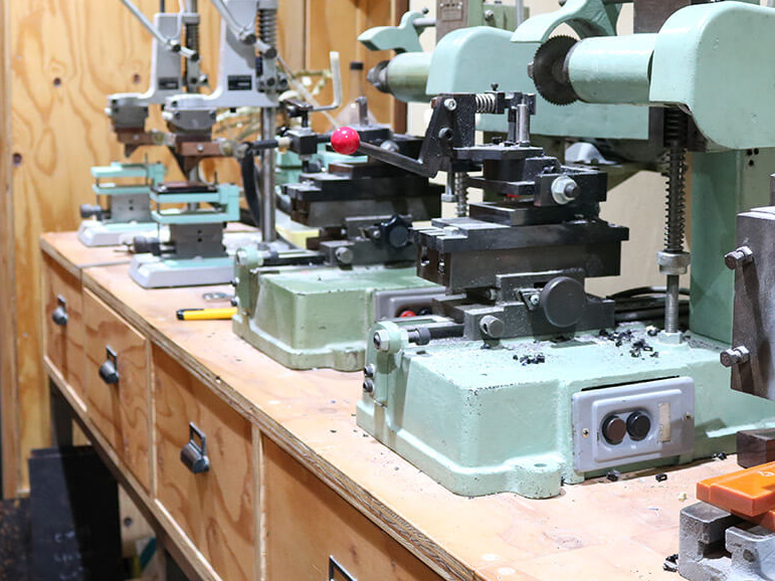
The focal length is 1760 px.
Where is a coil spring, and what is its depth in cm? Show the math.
Pixel: (675, 178)
Edge pixels: (673, 251), (675, 109)
Apparent size = √((675 - 673)² + (251 - 109)²) = 142 px
Actual size ≈ 12.1 cm
Distance from the camera = focal length · actual size / apparent size = 1760 · 12.1 / 142 = 150.0 cm
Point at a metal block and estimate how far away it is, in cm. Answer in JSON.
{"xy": [766, 298], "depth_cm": 114.0}
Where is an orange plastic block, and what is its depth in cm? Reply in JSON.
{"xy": [758, 488], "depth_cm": 118.0}
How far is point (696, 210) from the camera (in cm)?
153.6
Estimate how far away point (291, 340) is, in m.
1.753
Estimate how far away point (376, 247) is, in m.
1.912
